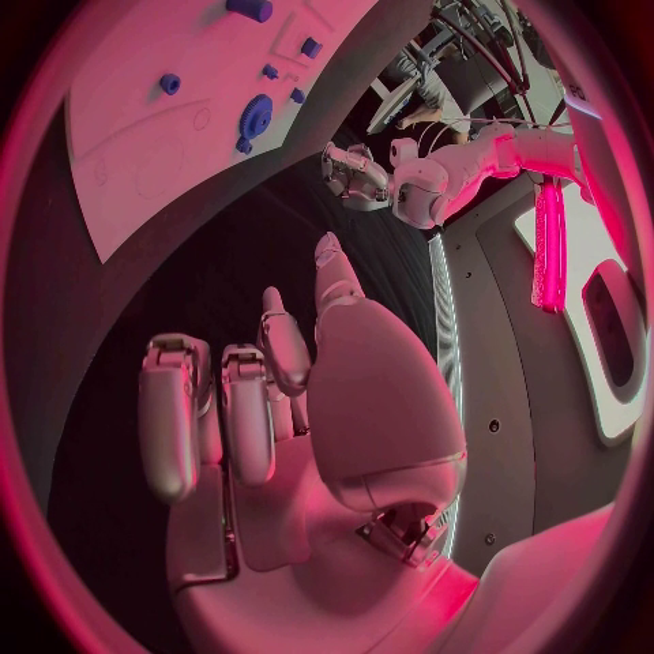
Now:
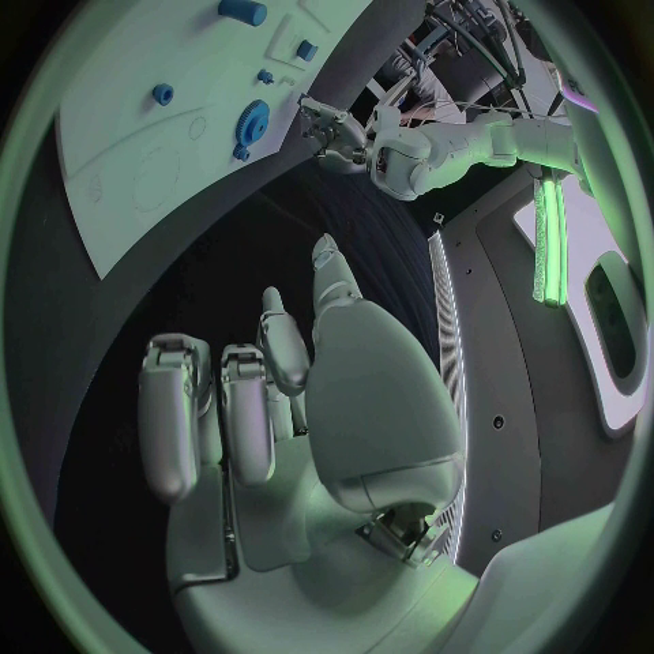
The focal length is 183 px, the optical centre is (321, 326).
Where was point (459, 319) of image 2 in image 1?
[458, 322]
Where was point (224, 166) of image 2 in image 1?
[226, 158]
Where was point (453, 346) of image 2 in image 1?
[450, 350]
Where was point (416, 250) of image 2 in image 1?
[415, 251]
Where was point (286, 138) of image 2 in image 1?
[289, 133]
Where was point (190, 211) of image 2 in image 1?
[192, 201]
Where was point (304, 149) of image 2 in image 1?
[307, 145]
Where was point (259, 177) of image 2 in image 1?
[261, 171]
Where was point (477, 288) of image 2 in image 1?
[476, 291]
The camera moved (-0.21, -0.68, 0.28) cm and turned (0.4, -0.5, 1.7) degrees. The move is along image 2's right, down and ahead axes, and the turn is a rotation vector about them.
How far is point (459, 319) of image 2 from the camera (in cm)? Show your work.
In image 1: (458, 322)
Lens distortion: too large to triangulate
Estimated depth ≈ 157.3 cm
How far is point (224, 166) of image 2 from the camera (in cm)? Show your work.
In image 1: (226, 158)
Lens distortion: too large to triangulate
Estimated depth ≈ 22.0 cm
